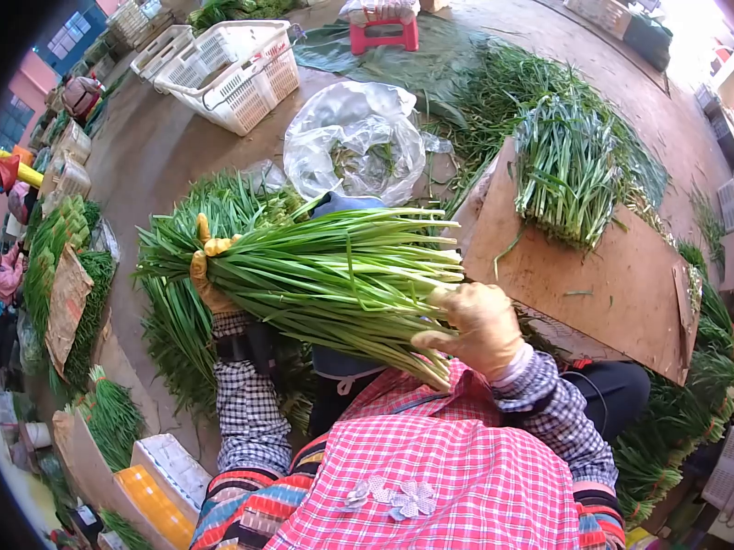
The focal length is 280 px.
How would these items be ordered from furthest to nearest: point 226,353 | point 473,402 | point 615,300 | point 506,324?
point 615,300
point 226,353
point 473,402
point 506,324

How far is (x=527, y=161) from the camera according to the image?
1.517ft

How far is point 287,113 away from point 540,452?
1379mm

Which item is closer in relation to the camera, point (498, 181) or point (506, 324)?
point (506, 324)

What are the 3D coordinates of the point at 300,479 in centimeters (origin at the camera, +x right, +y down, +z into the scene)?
(-6.0, 17.0, 18.5)

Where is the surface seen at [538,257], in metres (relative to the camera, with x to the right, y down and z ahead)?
(0.317, -0.036, 0.453)

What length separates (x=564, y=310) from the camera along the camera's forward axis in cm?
42.8

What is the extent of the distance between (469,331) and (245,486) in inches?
11.07

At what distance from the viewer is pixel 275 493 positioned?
17.0 centimetres

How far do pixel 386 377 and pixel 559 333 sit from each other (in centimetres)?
55.7

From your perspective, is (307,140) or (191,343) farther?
(307,140)

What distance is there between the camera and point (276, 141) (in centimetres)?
108.5

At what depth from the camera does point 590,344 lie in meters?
0.561

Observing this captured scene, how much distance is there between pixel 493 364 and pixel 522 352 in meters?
0.042

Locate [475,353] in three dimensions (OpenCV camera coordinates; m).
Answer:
(0.115, 0.083, 0.277)

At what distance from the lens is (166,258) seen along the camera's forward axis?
1.098 ft

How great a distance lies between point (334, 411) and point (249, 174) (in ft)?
2.689

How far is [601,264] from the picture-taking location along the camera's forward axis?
43.5 centimetres

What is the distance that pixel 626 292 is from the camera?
41.6cm

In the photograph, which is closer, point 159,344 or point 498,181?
point 498,181

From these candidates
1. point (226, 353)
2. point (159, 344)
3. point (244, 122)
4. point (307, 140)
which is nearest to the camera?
point (226, 353)

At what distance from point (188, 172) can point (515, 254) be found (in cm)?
150.9

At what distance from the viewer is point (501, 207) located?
480 millimetres
